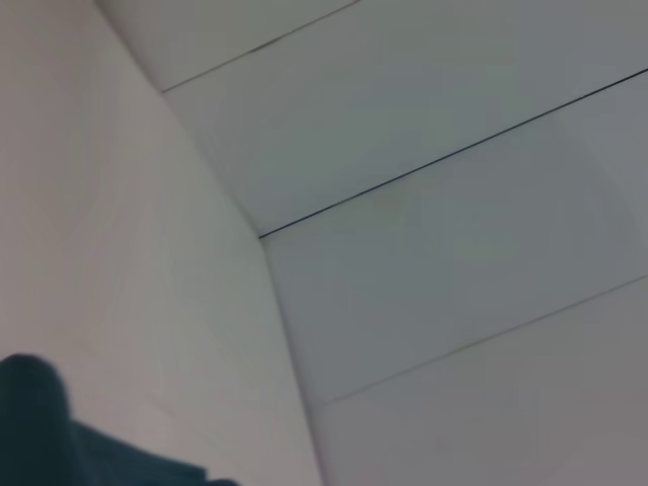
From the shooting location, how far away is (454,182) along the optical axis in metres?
1.12

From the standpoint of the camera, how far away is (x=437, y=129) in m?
1.10

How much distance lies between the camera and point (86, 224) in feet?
1.67

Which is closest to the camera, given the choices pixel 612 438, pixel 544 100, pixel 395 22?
pixel 612 438

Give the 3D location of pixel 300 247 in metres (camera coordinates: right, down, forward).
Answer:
(-0.032, 0.001, 1.166)

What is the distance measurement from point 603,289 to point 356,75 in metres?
0.50

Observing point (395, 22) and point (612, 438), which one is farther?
point (395, 22)

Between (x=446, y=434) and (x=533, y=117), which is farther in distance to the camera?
(x=533, y=117)

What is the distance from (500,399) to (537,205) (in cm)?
33.6

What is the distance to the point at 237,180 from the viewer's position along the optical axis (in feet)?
3.56

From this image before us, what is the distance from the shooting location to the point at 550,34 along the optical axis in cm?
100.9

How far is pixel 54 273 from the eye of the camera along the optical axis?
0.43 meters

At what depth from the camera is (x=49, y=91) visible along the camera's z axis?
1.810 ft

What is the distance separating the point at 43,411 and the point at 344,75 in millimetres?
751

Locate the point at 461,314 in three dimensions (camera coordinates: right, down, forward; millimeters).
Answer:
(228, 107, 978)

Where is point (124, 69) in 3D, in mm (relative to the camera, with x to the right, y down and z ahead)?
(-248, -229, 799)

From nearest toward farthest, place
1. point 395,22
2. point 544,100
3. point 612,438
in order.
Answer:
point 612,438, point 395,22, point 544,100

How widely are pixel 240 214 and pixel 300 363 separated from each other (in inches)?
11.54

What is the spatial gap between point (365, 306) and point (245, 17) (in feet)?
1.62

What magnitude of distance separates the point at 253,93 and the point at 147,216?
1.241 ft

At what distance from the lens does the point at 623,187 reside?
0.99 meters

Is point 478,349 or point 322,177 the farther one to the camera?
point 322,177

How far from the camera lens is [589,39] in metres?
1.03
